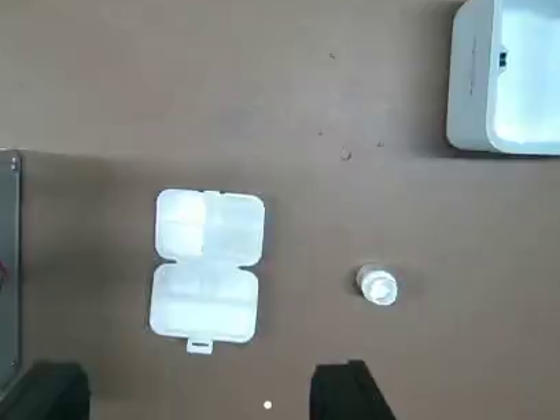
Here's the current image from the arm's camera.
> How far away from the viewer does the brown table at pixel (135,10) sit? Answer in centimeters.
Approximately 52.9 cm.
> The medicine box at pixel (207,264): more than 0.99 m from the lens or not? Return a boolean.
false
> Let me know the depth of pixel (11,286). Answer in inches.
Close to 21.1 in.
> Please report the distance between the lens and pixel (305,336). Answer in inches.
The camera is 22.6 in from pixel (305,336).
